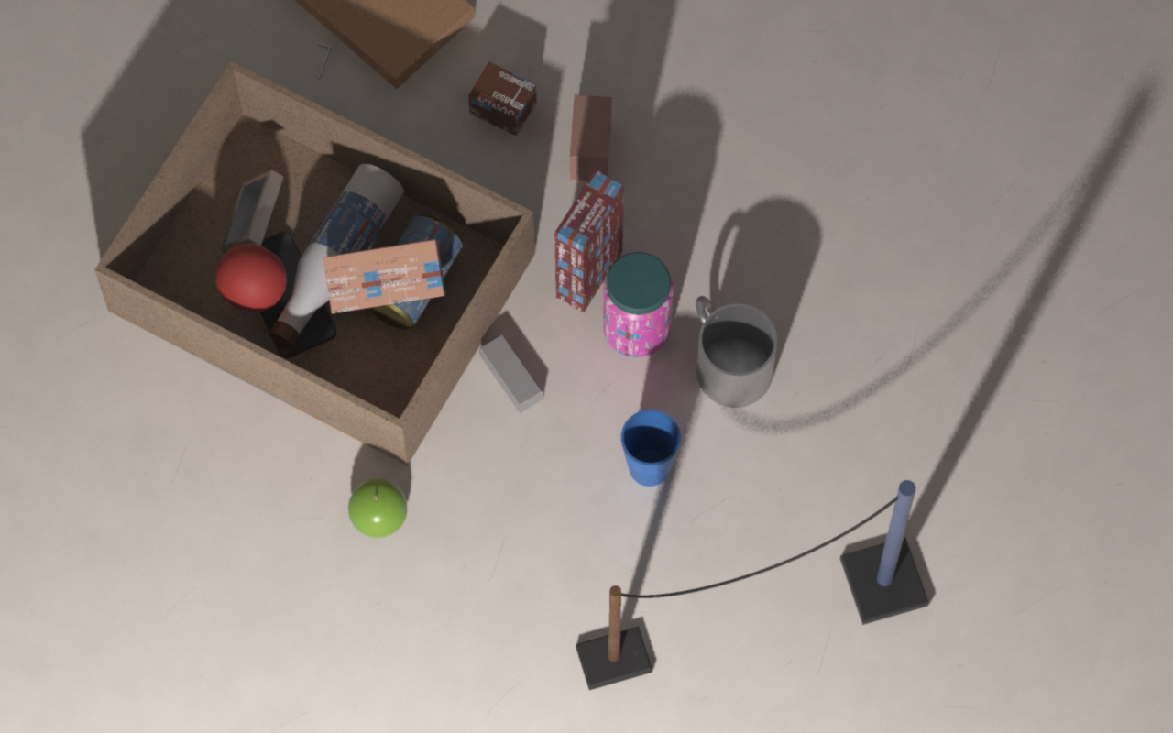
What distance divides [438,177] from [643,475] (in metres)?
0.419

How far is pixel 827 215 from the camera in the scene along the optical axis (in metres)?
4.087

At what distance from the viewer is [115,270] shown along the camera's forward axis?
13.039 ft

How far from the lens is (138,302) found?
12.972ft

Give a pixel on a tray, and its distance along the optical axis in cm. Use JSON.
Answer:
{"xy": [252, 211], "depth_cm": 405.1}

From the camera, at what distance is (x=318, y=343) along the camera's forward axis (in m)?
4.016

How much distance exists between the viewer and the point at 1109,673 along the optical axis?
387.8 centimetres

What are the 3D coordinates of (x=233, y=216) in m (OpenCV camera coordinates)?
(-0.411, -0.174, 4.050)

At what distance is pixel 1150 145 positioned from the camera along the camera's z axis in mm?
4122

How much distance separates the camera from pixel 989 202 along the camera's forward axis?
4.094m

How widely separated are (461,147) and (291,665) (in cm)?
66.3

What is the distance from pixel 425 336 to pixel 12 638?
583 mm

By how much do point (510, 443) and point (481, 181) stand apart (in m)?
0.332

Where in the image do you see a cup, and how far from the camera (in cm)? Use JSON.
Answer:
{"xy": [650, 445], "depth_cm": 396.6}

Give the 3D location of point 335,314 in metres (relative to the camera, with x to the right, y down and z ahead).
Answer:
(-0.290, -0.060, 4.037)

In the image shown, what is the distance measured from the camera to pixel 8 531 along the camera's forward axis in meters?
3.941
